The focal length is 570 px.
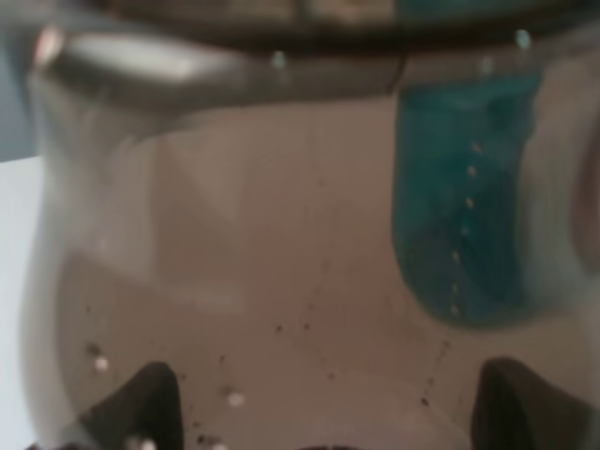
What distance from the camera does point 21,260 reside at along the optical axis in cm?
27.9

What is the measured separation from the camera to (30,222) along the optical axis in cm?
30.0

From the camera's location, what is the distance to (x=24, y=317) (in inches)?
9.95

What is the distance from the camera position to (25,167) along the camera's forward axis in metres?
0.34
